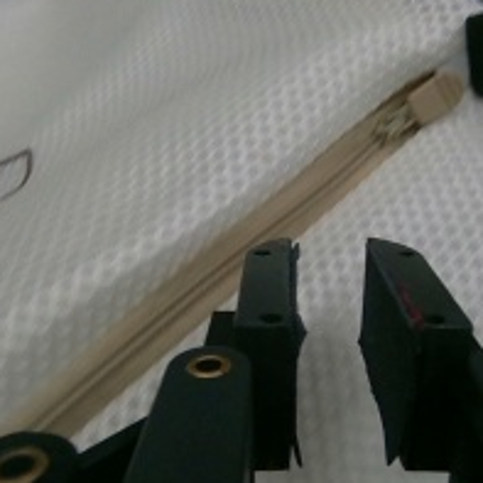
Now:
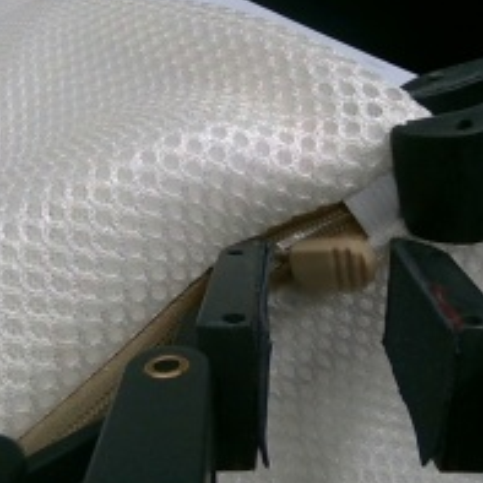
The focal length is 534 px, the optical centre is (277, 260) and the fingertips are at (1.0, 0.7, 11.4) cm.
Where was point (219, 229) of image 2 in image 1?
[340, 110]
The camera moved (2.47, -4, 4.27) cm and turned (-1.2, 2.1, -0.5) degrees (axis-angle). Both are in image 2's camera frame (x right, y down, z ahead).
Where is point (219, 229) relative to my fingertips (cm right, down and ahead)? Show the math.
In image 1: (340, 110)
Lens distortion: small
Corrected for the turn = (340, 110) rotated by (1.2, -2.1, 0.5) degrees = (322, 99)
Shift in y = 99 - 229 = -130 px
Pixels from centre = 99 - 260 = -161 px
Depth = (focal length · move down - pixels from centre · move ahead) / shift = (534 · (-4) - (-161) · 4.27) / (-130) = (-2136 - (-687.47)) / (-130) = -1448.53 / (-130) = 11.1 cm
Right of the camera = (x - centre x) · depth / focal length = (219 - 277) · 11.1 / 534 = -1.2 cm
Down from the camera = (y - centre y) · depth / focal length = (229 - 260) · 11.1 / 534 = -0.6 cm
From the fingertips = (right, down, depth) - fingertips = (-1.2, -0.6, 11.1) - (1.0, 0.7, 11.4) = (-2.2, -1.3, -0.3) cm
Between the fingers? maybe
